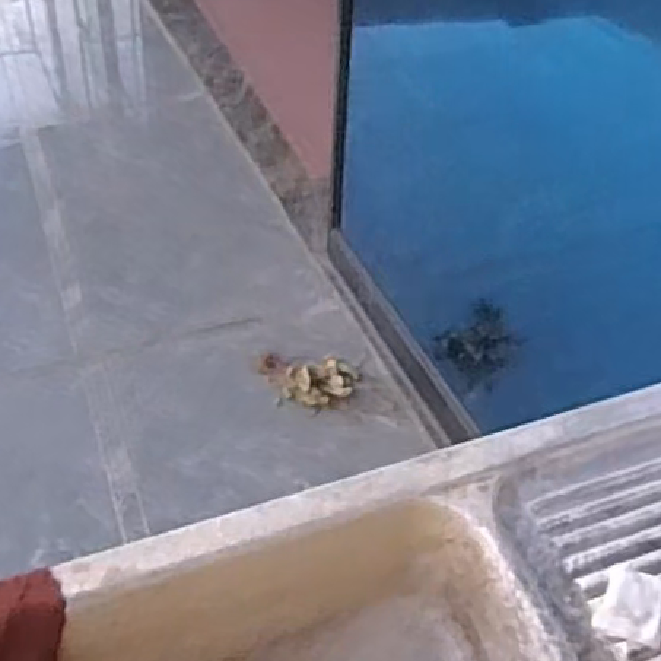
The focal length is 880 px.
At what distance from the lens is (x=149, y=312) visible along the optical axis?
1977mm

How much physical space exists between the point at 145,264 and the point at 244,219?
0.293m

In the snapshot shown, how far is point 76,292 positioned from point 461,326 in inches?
34.63

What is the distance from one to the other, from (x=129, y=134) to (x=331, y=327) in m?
0.982

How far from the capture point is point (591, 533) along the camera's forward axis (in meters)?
0.752

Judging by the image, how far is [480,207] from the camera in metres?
2.061

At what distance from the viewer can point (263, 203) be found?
227.4 cm

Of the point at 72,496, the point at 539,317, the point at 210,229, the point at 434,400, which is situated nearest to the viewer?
the point at 72,496

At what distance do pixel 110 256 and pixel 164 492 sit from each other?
720 millimetres

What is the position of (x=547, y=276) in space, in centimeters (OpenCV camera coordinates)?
(49.4, -12.4, 204.2)

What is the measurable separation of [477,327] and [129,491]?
0.842 metres

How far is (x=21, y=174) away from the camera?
237.1cm

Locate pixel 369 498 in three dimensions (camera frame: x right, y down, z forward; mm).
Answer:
(33, 142, 747)

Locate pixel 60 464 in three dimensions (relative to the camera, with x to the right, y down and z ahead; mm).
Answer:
(-516, 256, 1648)

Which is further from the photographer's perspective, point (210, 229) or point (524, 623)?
point (210, 229)

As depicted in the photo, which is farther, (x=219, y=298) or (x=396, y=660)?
(x=219, y=298)

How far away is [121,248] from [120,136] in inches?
19.62

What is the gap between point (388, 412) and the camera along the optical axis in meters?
1.747

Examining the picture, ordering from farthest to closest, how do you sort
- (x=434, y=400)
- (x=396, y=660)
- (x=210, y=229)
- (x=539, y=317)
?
(x=210, y=229), (x=539, y=317), (x=434, y=400), (x=396, y=660)

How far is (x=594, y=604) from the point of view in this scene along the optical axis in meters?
0.709

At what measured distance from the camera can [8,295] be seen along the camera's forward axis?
1.979 metres

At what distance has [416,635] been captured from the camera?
806 millimetres

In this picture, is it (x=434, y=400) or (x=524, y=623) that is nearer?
(x=524, y=623)
